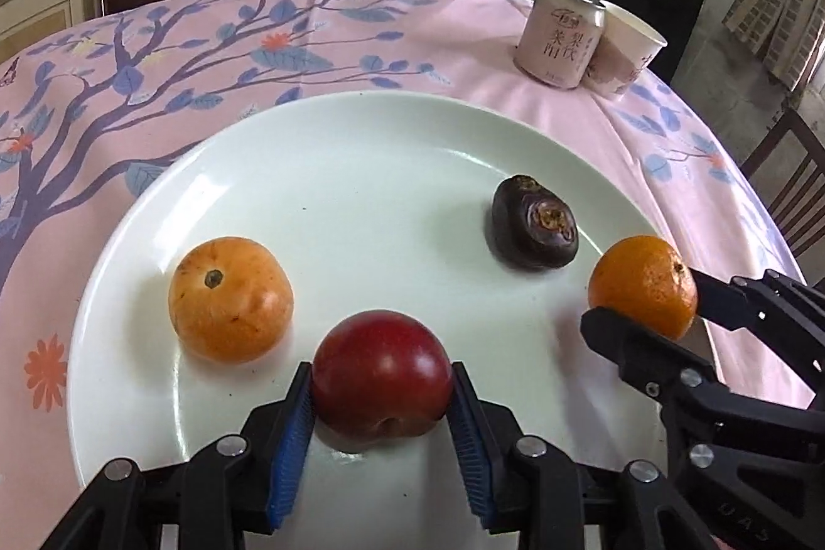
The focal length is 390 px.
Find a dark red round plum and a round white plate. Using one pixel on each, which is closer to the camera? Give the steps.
Dark red round plum: at (382, 370), depth ≈ 9.9 cm
Round white plate: at (147, 255), depth ≈ 12.3 cm
Comparison: 9.9 < 12.3
Answer: dark red round plum
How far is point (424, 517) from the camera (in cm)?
11.2
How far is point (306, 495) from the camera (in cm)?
11.2
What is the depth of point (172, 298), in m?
0.113
